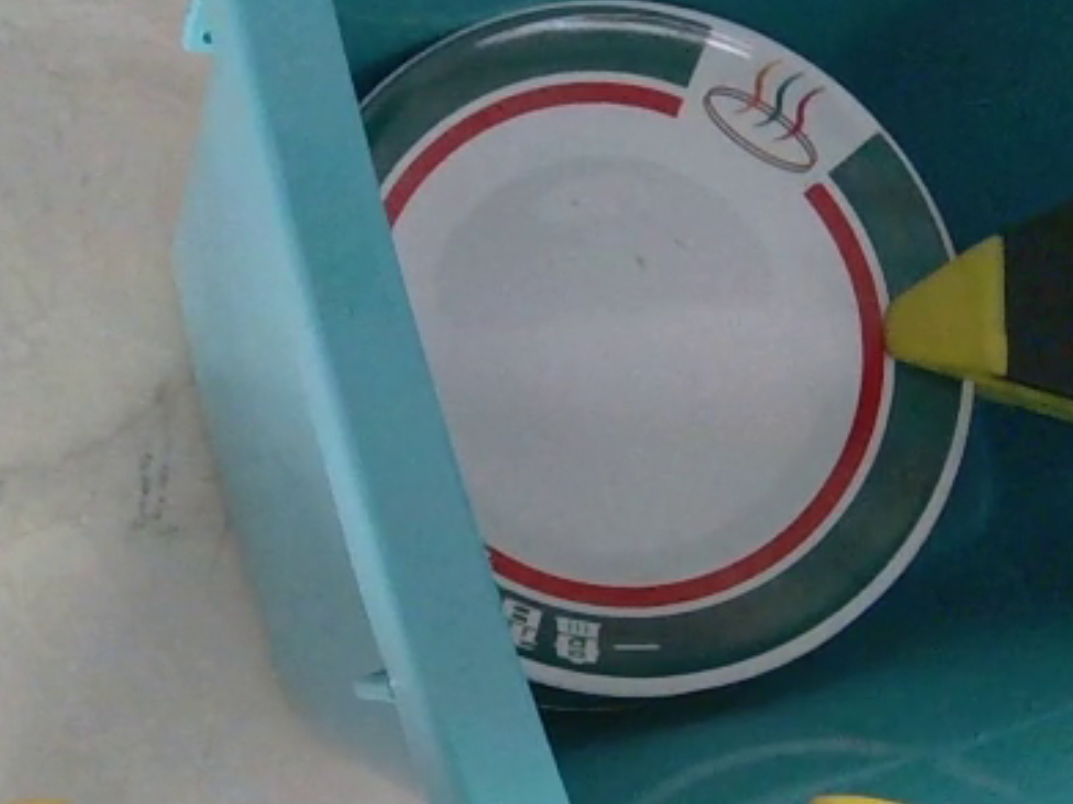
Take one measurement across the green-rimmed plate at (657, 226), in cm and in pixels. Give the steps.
Real span ≈ 18.2 cm
Edge pixels: (598, 4), (797, 657)
Span in pixels = sqrt((797 - 598)^2 + (657 - 4)^2) = 683 px
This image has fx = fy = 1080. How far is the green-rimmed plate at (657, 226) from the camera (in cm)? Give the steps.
Distance from the camera = focal length * real span / span in pixels = 1080 * 18.2 / 683 = 28.8 cm
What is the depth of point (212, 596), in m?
0.300
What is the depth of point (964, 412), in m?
0.295
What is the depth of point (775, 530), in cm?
28.5
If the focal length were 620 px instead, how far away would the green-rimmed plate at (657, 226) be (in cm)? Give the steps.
Distance from the camera = focal length * real span / span in pixels = 620 * 18.2 / 683 = 16.5 cm
